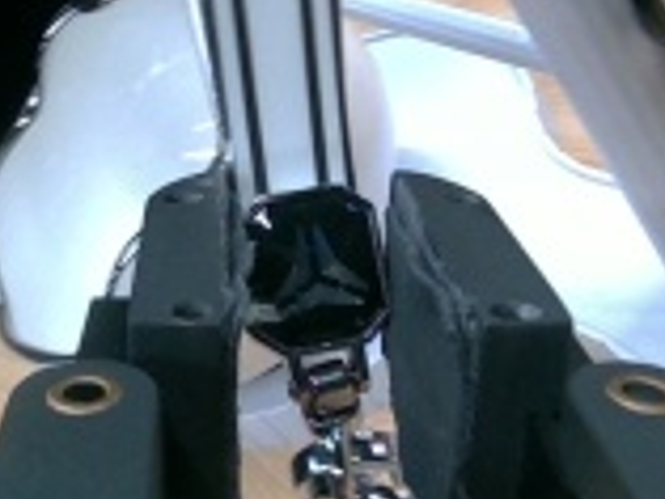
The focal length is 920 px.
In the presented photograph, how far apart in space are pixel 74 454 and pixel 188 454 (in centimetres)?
1.6

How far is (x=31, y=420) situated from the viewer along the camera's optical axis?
0.07m

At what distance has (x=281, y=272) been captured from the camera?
0.319 feet

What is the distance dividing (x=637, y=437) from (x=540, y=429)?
11 millimetres

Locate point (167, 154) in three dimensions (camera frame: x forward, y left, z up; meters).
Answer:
(0.310, 0.057, 0.033)

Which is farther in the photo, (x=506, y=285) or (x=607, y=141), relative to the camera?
(x=607, y=141)

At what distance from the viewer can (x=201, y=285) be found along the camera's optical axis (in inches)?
3.12

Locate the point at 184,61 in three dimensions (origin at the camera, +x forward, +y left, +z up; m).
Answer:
(0.293, 0.049, 0.061)

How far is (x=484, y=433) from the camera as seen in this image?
7.9 cm

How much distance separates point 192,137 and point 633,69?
0.567ft

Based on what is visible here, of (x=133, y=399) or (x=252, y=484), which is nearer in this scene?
(x=133, y=399)

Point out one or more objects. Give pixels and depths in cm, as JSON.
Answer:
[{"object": "black keychain fob", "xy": [311, 264], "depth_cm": 9.7}]

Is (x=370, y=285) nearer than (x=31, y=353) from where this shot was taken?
Yes

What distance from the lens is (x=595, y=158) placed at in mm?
260

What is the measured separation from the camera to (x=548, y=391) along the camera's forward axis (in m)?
0.08

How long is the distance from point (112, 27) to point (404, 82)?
4.08 inches

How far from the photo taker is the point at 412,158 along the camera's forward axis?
0.29 metres

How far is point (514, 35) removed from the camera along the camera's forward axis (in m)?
0.17
